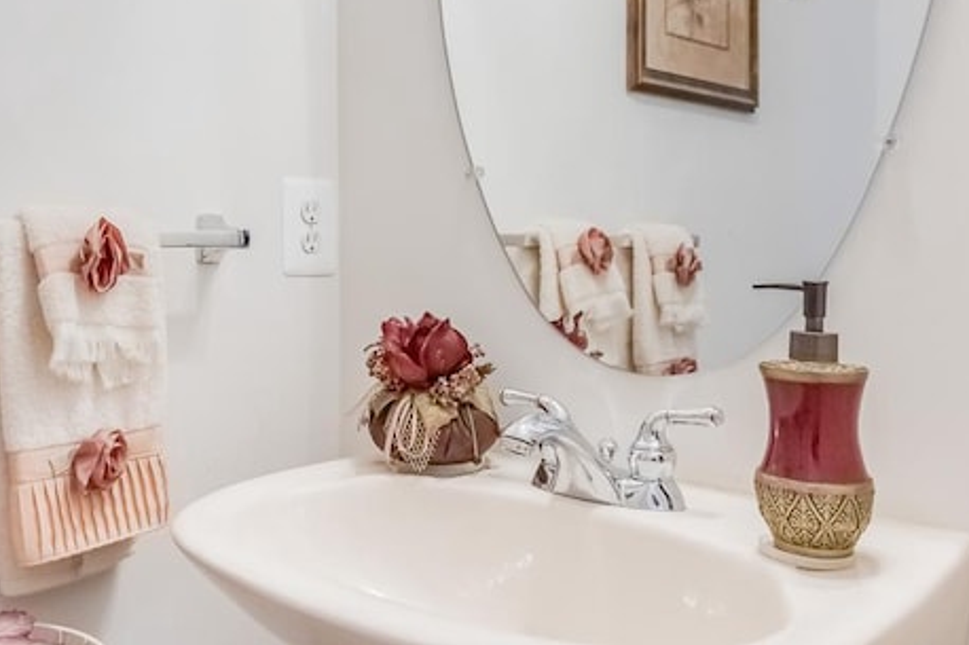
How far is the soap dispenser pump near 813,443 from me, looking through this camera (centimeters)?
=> 82.1 centimeters
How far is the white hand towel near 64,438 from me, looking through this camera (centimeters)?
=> 100.4 centimeters
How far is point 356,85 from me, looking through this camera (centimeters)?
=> 128.8 centimeters
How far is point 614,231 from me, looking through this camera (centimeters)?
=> 104.0 centimeters
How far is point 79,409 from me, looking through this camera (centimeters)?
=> 101.3 centimeters
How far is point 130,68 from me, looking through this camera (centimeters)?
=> 112.3 centimeters
